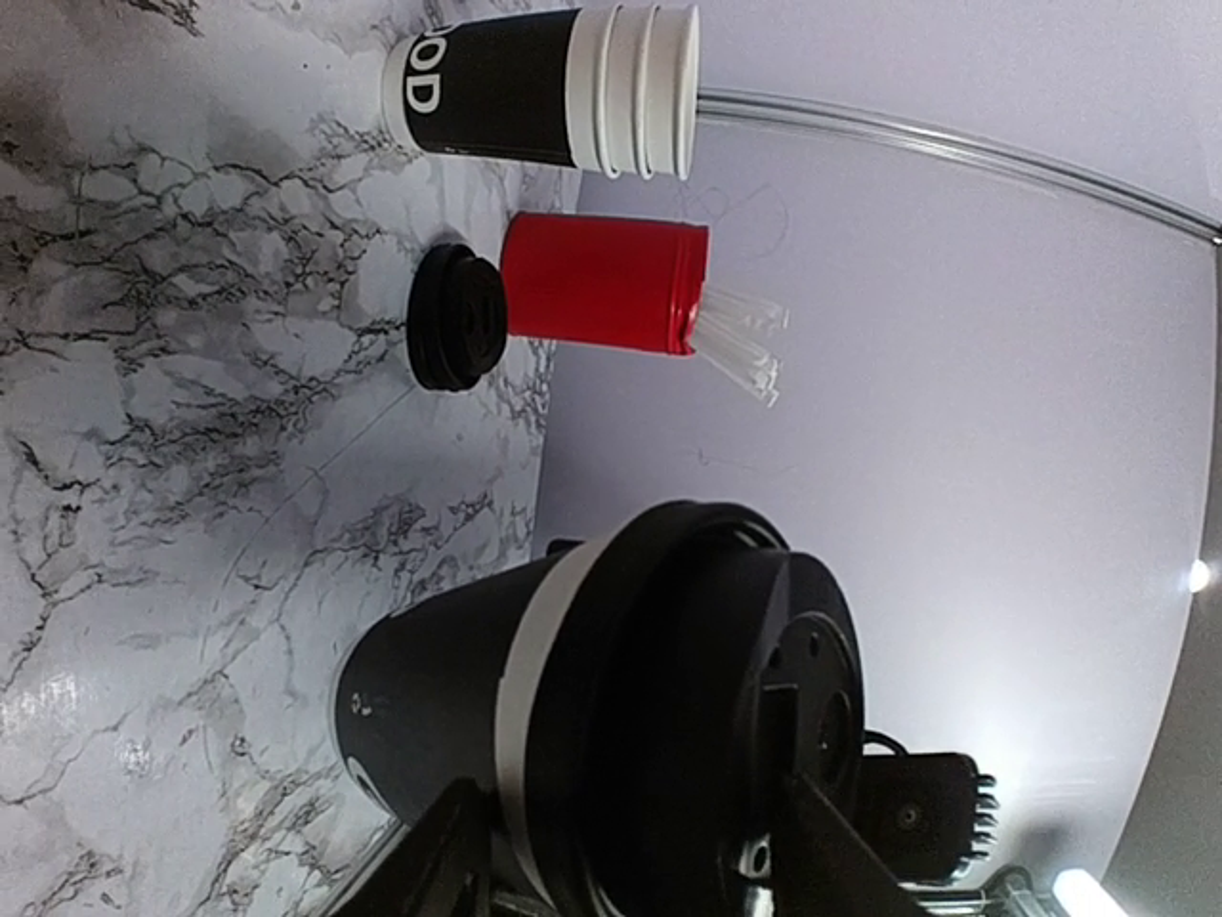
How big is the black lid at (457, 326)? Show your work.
Physical size ≈ 8.6 cm
Endpoints: (457, 245), (457, 390)
Size in the image = 390 − 245 = 145 px
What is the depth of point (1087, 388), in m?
0.696
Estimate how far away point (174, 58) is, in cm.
13.4
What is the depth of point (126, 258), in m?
0.141
